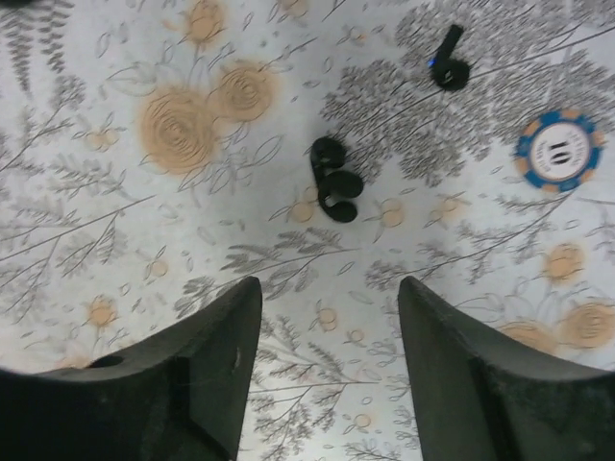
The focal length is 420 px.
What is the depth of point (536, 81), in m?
0.200
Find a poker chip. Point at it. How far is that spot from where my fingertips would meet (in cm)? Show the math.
Where the fingertips would meet: at (329, 286), depth ≈ 14.9 cm
Poker chip: at (557, 154), depth ≈ 20.3 cm
Ahead = object depth - fingertip depth = 20.3 - 14.9 = 5.4 cm
Right of the fingertips ≈ 11.2 cm
Down from the fingertips ≈ -5.8 cm
Total distance = √(ahead² + right² + down²) = √(5.4² + 11.2² + (-5.8)²) = 13.7 cm
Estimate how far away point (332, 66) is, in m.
0.206
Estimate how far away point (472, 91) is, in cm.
20.3
